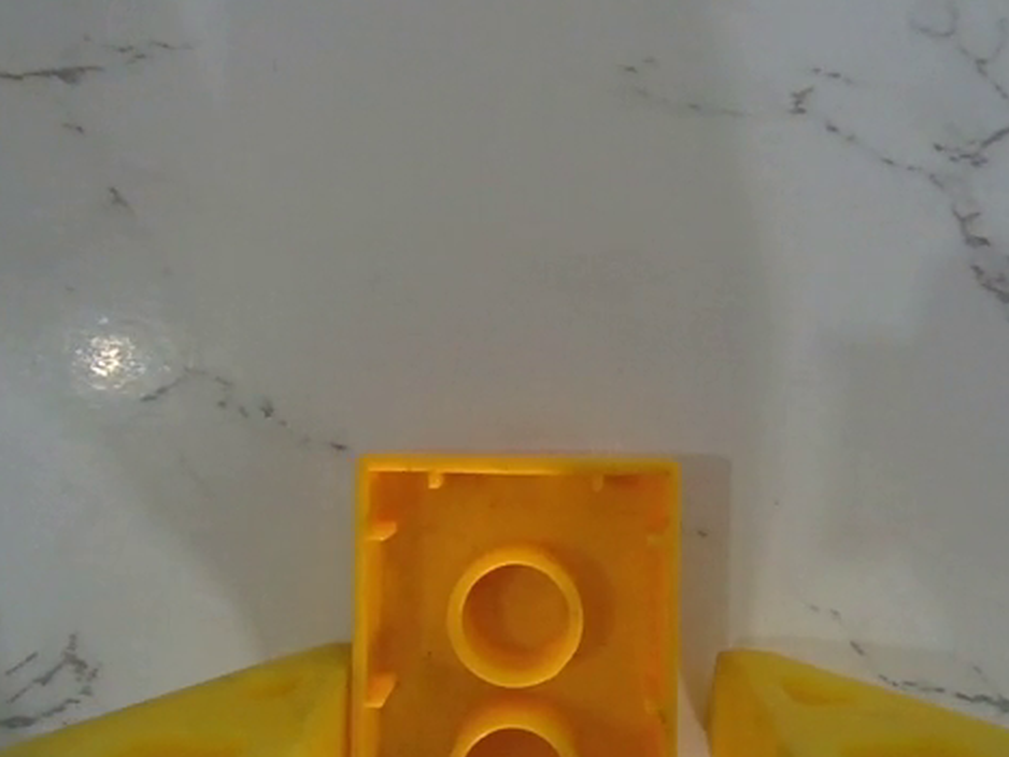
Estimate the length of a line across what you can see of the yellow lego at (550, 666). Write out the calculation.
Real size ≈ 3.4 cm
Edges: (351, 664), (678, 668)
Apparent size = √((678 − 351)² + (668 − 664)²) = 327 px
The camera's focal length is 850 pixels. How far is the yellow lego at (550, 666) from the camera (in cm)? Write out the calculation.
Depth = focal length × real size ÷ apparent size = 850 × 3.4 ÷ 327 = 8.8 cm
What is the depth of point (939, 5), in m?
0.097
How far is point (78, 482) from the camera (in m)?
0.096
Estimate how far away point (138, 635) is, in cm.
9.5
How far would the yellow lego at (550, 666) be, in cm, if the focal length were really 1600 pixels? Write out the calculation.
Depth = focal length × real size ÷ apparent size = 1600 × 3.4 ÷ 327 = 16.6 cm
